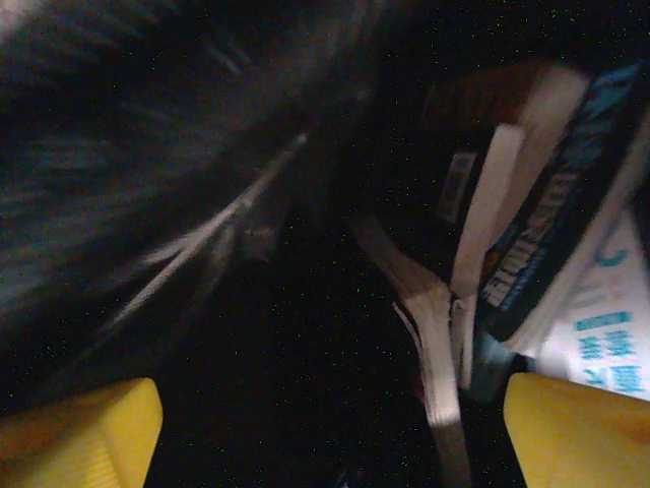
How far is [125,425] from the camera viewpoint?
0.259 ft

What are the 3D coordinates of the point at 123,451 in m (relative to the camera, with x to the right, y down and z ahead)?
(-0.041, 0.041, 0.078)

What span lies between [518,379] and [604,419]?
0.79 inches

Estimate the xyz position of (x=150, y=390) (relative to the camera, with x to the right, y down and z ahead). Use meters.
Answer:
(-0.041, 0.034, 0.090)

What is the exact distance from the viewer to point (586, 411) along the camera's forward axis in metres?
0.071

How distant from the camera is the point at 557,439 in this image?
2.92 inches

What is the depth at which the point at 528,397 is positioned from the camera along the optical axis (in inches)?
3.29

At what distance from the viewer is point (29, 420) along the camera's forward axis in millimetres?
72

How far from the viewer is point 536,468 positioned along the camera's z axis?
0.267ft

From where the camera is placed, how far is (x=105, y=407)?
7.5 cm

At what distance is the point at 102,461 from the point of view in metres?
0.071

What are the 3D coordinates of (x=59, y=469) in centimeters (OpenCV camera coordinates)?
(-4.1, 3.5, 6.0)

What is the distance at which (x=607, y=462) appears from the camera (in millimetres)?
61
